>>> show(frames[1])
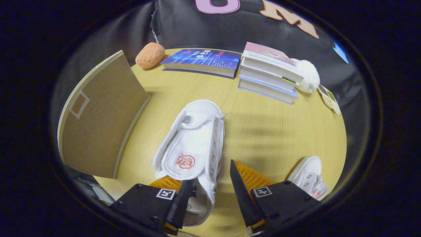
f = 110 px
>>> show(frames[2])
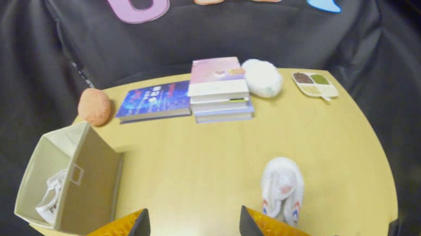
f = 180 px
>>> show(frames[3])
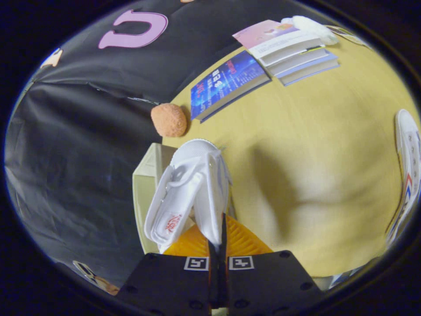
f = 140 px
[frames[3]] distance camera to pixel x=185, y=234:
0.102 m
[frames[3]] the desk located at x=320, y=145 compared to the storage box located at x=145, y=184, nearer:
the desk
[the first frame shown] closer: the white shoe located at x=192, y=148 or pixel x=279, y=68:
the white shoe located at x=192, y=148
